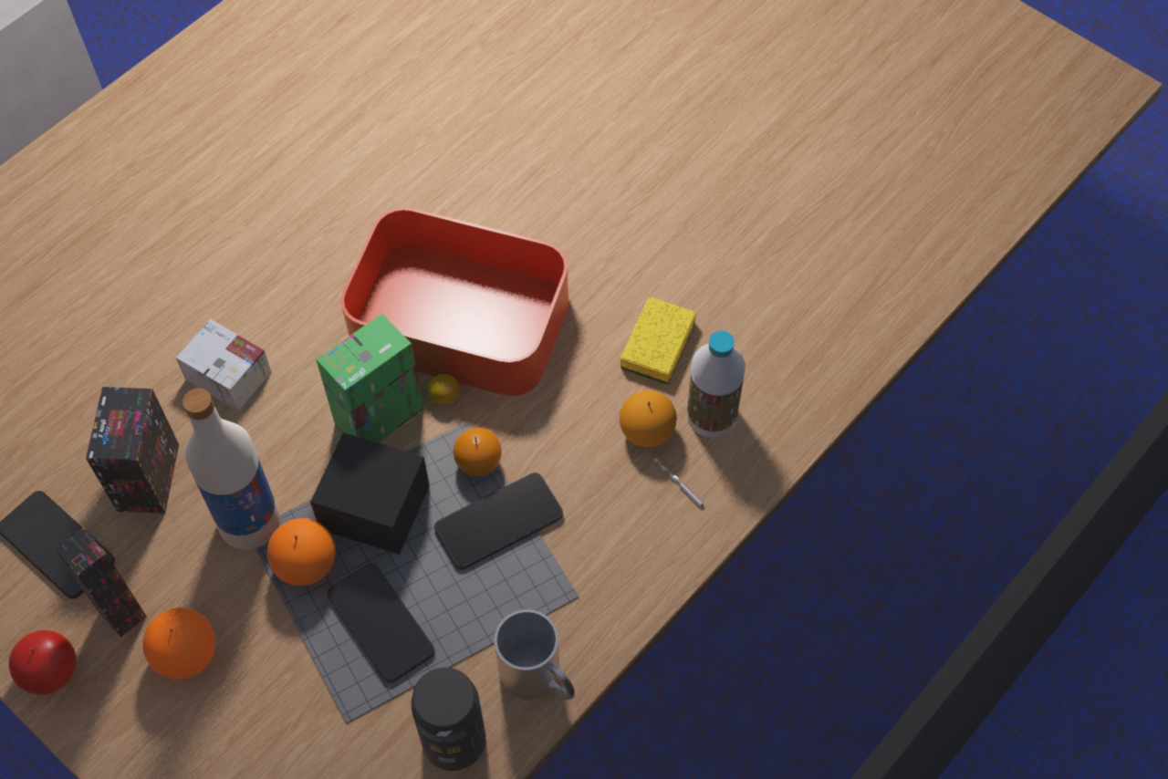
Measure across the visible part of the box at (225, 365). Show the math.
Actual size ≈ 10.2 cm
Edge pixels: (189, 344), (259, 385)
Size in the image = √((259 − 189)² + (385 − 344)²) = 81 px
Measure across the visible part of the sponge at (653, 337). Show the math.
Actual size ≈ 7.0 cm
Edge pixels: (634, 329), (683, 351)
Size in the image = √((683 − 634)² + (351 − 329)²) = 54 px
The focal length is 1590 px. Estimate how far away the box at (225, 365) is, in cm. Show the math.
Depth = focal length × actual size ÷ size in the image = 1590 × 10.2 ÷ 81 = 200.2 cm
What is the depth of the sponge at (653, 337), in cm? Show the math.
Depth = focal length × actual size ÷ size in the image = 1590 × 7.0 ÷ 54 = 206.1 cm
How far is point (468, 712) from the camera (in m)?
1.683
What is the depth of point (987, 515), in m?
2.785
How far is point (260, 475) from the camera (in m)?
1.844
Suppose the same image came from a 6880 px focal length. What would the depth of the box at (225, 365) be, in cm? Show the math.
Depth = focal length × actual size ÷ size in the image = 6880 × 10.2 ÷ 81 = 866.4 cm
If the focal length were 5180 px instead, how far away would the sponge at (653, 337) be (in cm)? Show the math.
Depth = focal length × actual size ÷ size in the image = 5180 × 7.0 ÷ 54 = 671.5 cm
